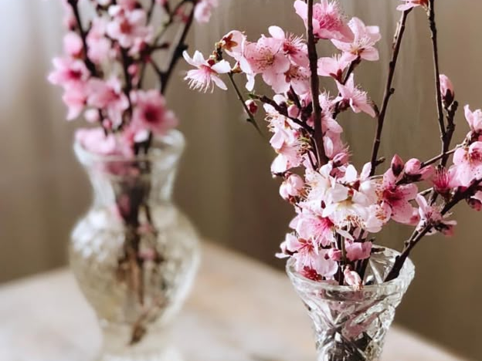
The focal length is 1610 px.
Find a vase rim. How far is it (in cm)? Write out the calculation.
Location: (365, 287)
Edges: (293, 283), (414, 274)
Size in pixels = √((414 - 293)² + (283 - 274)²) = 121 px
Physical size ≈ 7.4 cm
Depth = focal length × physical size / size in pixels = 1610 × 7.4 / 121 = 98.5 cm
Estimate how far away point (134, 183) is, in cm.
121.7
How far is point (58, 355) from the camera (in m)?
1.290
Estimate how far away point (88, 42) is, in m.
1.207
